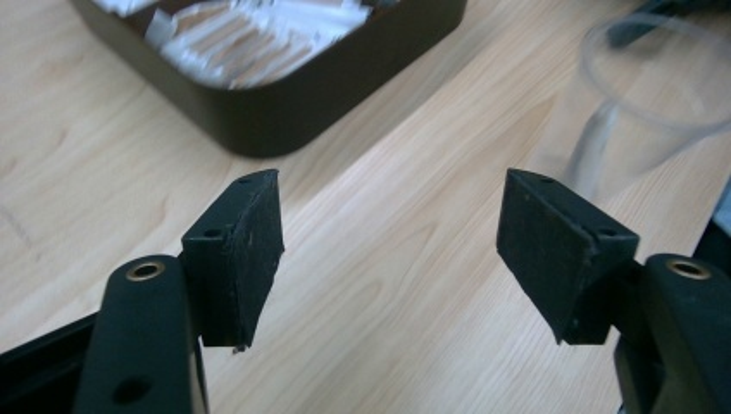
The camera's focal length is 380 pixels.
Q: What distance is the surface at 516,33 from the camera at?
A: The range from the camera to the surface at 516,33 is 0.315m.
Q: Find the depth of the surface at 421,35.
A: From the lens, the surface at 421,35 is about 0.275m away.
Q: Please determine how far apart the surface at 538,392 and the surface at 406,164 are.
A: In the real scene, the surface at 538,392 and the surface at 406,164 are separated by 0.146m, point to point.
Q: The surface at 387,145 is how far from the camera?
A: The distance from the camera to the surface at 387,145 is 0.252m.
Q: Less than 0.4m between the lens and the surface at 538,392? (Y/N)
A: Y
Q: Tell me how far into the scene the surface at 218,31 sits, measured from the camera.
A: The surface at 218,31 lies at roughly 0.227m from the camera.
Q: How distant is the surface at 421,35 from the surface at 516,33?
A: The surface at 516,33 and the surface at 421,35 are 0.097m apart.
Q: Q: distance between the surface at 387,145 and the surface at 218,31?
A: Measured point to point, the surface at 387,145 and the surface at 218,31 are 0.126m apart.
